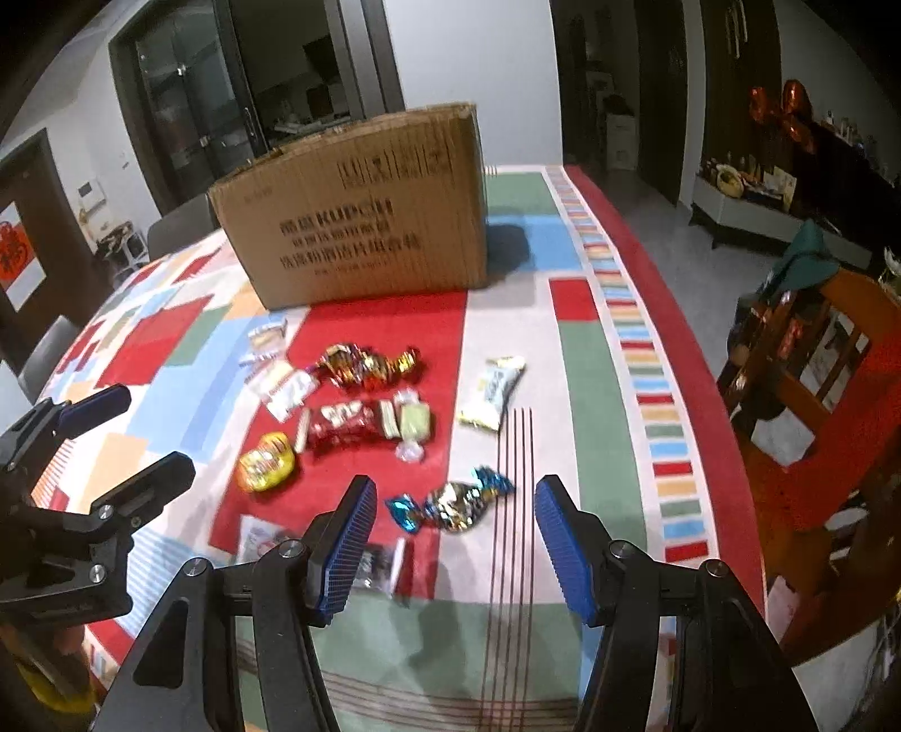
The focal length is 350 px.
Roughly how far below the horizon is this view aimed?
46°
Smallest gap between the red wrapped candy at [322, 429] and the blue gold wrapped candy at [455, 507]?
4.3 centimetres
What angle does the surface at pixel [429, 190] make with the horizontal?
89°
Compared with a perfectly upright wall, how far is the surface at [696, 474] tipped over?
90°
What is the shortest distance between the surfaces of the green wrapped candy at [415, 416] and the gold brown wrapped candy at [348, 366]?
2.6 centimetres
